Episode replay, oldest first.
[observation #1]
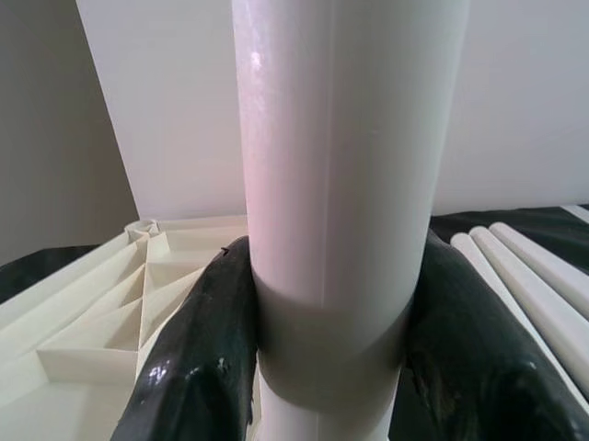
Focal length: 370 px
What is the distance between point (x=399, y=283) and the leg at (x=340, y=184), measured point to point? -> Approximately 2.1 cm
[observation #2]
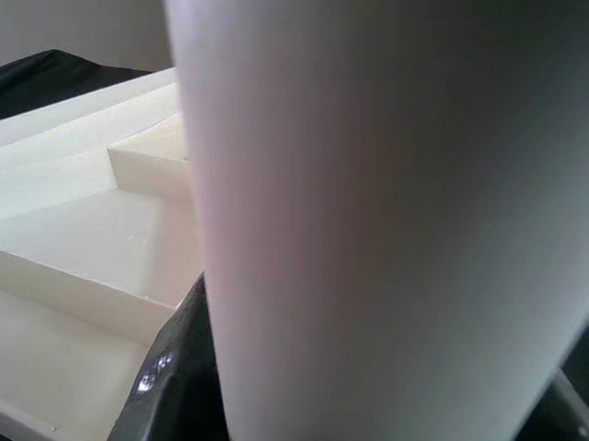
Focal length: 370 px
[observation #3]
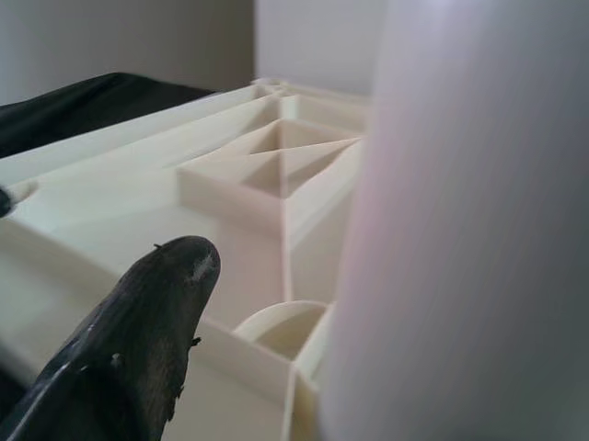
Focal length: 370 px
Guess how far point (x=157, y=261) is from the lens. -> Approximately 7.8 cm
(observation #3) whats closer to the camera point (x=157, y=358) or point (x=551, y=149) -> Point (x=157, y=358)
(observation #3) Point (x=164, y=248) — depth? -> Approximately 8.6 cm
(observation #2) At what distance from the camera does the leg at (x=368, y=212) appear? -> Approximately 4.8 cm
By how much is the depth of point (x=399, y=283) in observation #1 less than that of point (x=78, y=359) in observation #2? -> 10.1 cm
